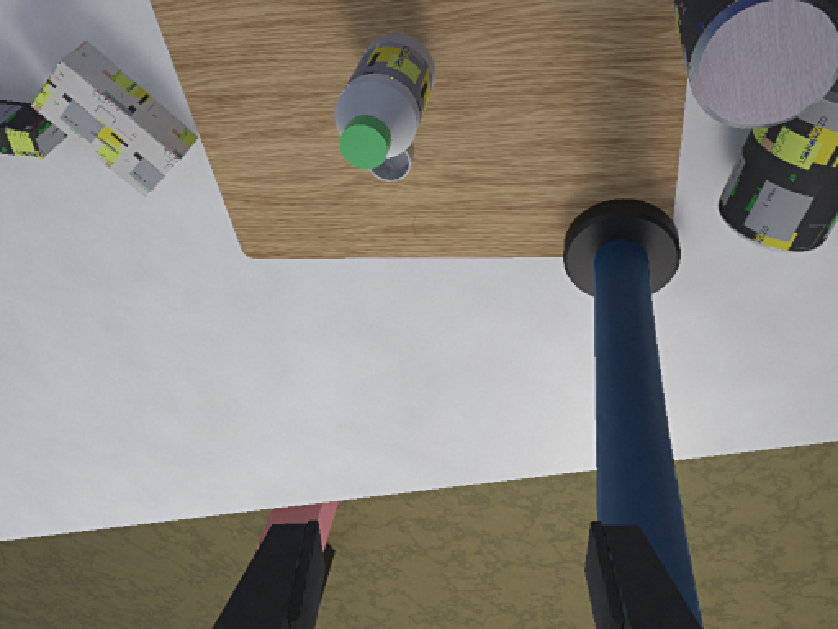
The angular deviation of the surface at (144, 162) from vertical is 90 deg.
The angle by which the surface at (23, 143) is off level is 0 deg.
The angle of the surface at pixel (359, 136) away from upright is 90 deg.
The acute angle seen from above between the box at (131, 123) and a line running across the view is 45 deg.
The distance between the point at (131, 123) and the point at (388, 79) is 22.0 cm.
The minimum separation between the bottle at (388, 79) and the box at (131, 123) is 15.3 cm.
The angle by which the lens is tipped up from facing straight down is 43 deg.
